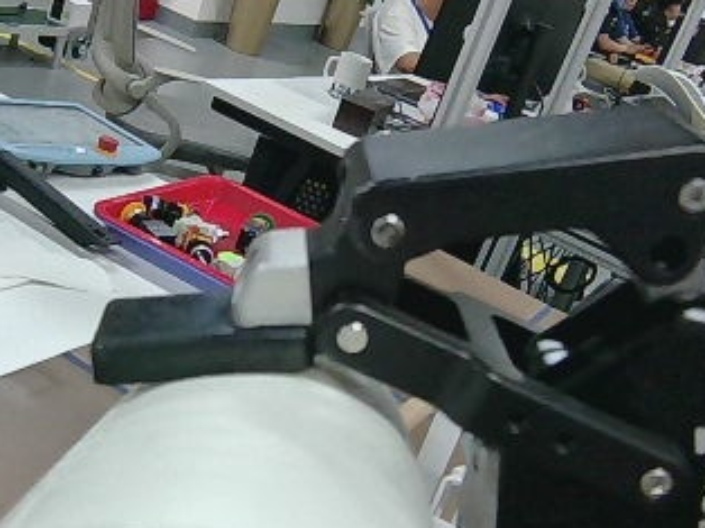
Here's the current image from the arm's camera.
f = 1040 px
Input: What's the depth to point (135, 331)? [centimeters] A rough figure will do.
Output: 17 centimeters
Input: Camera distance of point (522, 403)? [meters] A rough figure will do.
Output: 0.17 meters
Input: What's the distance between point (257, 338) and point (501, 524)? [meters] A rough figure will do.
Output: 0.06 meters
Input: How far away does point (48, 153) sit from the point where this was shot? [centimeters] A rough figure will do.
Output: 135 centimeters
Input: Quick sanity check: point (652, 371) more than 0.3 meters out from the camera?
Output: No
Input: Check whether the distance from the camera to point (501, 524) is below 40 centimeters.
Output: Yes
